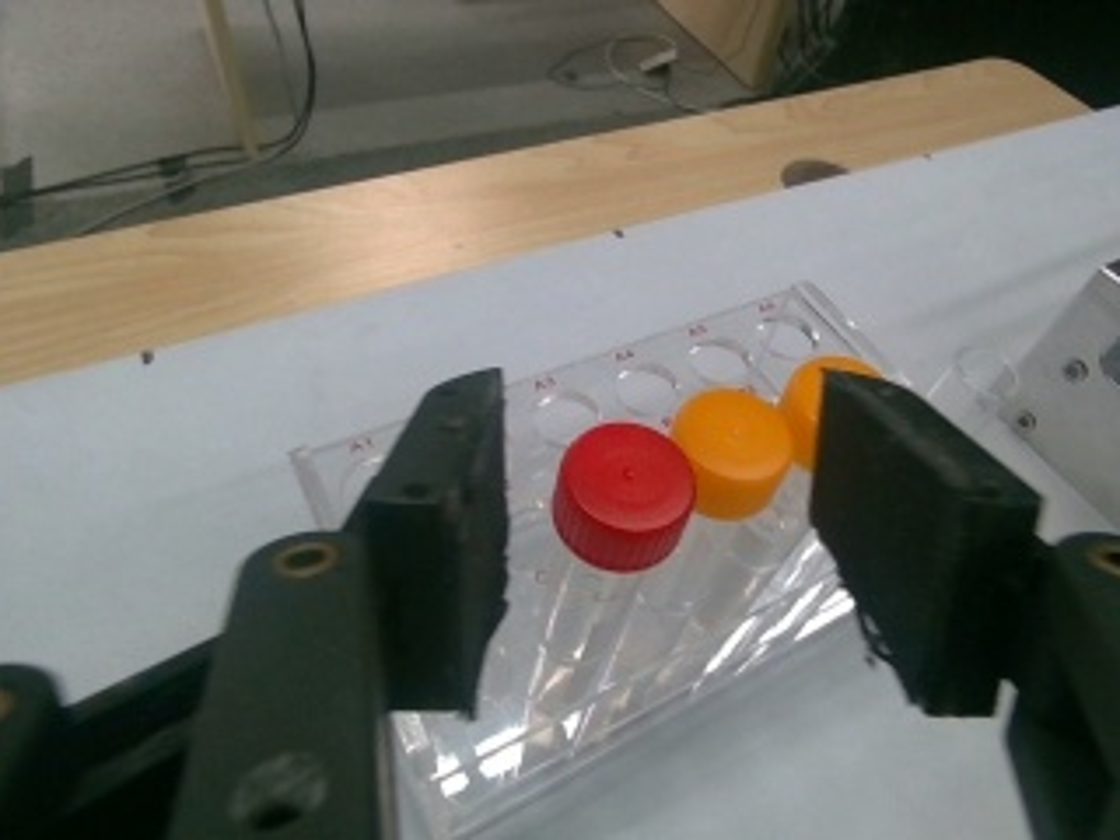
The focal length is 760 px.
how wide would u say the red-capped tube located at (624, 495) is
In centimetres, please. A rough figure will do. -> about 2 cm
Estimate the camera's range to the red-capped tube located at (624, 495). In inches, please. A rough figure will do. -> about 4 in
